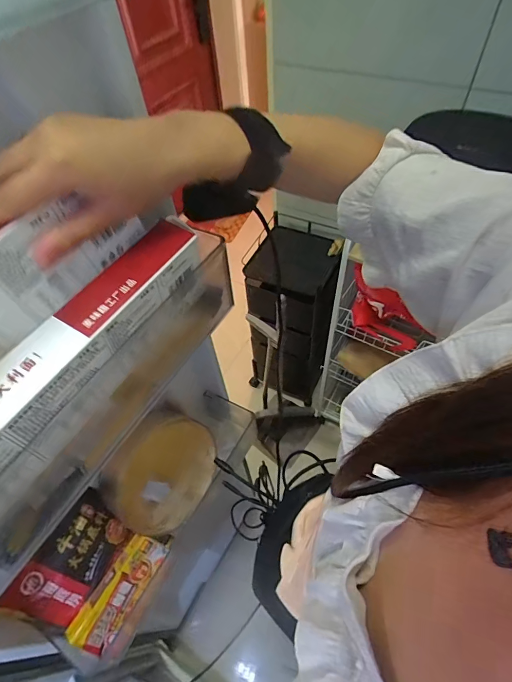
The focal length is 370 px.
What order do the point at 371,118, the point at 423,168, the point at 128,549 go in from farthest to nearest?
the point at 371,118 → the point at 128,549 → the point at 423,168

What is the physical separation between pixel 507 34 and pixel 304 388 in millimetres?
1128

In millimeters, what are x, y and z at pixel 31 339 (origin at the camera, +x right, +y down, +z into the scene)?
(-142, -1, 234)

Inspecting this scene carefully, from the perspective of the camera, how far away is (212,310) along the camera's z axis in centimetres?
37.9

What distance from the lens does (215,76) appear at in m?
1.604

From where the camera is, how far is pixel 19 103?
0.251m

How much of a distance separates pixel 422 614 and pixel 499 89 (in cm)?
81.8

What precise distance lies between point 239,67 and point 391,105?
94.0 centimetres

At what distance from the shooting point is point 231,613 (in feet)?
3.903

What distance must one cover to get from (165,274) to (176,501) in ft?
1.416

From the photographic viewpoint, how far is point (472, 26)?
20.28 inches

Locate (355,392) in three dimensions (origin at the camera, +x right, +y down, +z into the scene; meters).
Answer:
(0.081, 0.042, 0.302)

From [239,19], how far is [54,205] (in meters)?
1.496

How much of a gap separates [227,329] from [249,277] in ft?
1.791

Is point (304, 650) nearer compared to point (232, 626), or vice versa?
point (304, 650)

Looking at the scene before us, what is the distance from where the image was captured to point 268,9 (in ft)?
2.362

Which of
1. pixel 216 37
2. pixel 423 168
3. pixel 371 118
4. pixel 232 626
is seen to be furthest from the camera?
pixel 216 37

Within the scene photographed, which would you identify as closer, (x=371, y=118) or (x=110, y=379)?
(x=110, y=379)

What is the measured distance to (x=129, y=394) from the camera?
0.314 meters

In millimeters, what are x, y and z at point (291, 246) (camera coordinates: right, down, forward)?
(112, -296, 1161)

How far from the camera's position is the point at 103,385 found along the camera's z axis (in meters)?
0.276

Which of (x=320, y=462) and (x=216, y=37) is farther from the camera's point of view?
(x=216, y=37)

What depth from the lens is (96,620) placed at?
19.40 inches
